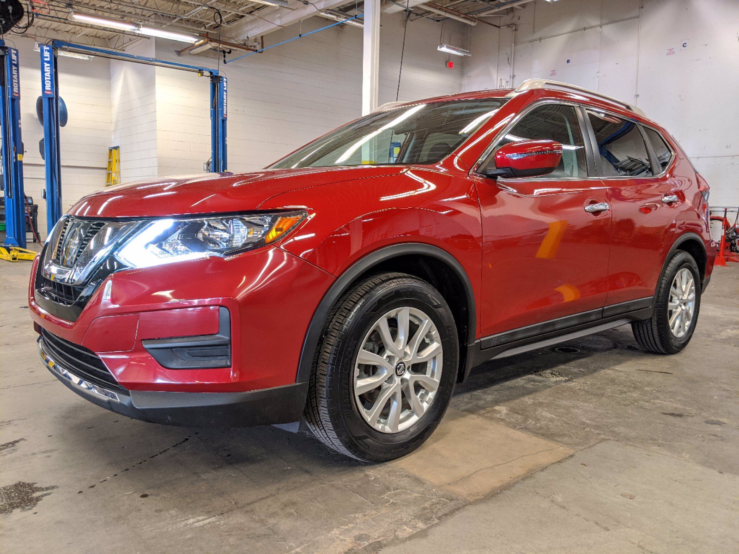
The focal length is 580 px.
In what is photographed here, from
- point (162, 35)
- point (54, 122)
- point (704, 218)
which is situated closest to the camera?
point (704, 218)

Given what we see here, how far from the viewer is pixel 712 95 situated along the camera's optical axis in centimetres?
1210

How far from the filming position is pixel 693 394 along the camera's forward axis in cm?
298

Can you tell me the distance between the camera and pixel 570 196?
2650 millimetres

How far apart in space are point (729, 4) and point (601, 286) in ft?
39.3

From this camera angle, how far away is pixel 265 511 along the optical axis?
1.76 m

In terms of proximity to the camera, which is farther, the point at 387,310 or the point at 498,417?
the point at 498,417

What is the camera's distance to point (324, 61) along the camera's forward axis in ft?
51.0

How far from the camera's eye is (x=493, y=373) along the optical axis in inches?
128

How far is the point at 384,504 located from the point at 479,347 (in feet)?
2.66

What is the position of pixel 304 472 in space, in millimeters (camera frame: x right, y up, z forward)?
(-224, -678, 2021)

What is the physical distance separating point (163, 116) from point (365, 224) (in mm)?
13261

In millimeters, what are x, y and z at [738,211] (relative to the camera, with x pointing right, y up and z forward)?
(7415, 1312, 11734)

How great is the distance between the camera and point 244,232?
1.73 m

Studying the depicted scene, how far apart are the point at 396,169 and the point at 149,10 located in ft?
45.4

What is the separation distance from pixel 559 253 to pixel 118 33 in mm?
15617

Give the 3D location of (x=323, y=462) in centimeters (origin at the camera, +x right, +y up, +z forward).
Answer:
(-17, -67, 210)

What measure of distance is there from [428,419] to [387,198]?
0.84m

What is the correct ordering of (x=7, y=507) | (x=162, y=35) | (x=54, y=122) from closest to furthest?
(x=7, y=507), (x=54, y=122), (x=162, y=35)

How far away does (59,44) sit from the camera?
9.11 metres

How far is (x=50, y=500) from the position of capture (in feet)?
5.98

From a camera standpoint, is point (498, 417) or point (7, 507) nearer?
point (7, 507)

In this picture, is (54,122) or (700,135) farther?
(700,135)
